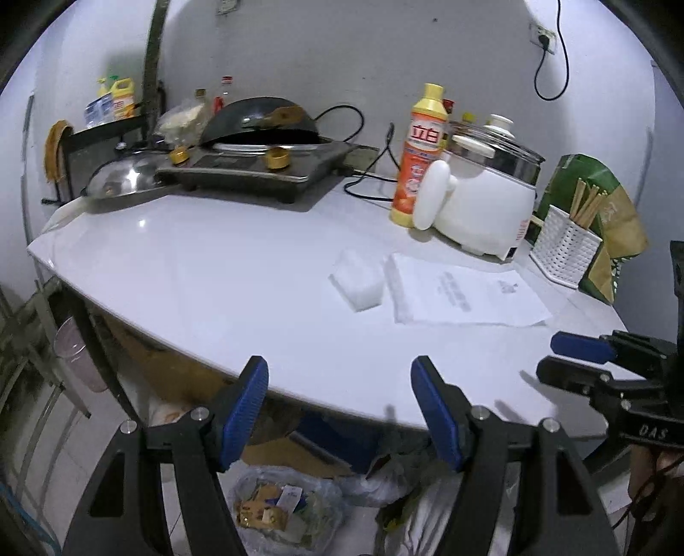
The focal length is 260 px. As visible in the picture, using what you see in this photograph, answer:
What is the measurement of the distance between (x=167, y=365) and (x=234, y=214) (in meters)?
0.416

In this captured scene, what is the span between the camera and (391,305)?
0.818 feet

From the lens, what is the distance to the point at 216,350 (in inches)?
7.15

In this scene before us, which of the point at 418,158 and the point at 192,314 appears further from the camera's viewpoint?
the point at 418,158

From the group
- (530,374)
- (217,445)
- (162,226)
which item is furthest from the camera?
(162,226)

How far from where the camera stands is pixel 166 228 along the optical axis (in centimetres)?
32.1

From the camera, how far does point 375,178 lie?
0.644 meters

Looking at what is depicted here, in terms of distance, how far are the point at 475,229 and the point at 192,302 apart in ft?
1.189

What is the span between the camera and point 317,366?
0.609ft

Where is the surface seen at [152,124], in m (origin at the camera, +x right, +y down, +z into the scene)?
(-0.706, -0.638, 0.656)

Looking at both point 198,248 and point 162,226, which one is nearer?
point 198,248

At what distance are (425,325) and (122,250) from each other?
0.388 metres

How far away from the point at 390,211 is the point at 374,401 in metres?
0.327

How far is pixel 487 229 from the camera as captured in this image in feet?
1.057

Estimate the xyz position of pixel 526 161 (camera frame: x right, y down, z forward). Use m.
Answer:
(0.264, -0.183, 0.263)

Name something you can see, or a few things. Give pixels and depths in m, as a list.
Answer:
- wok (261,120): 0.419 m
- stove (265,171): 0.353 m
- rice cooker (492,201): 0.300 m

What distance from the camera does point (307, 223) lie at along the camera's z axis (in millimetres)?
367

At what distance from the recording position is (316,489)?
0.438 meters
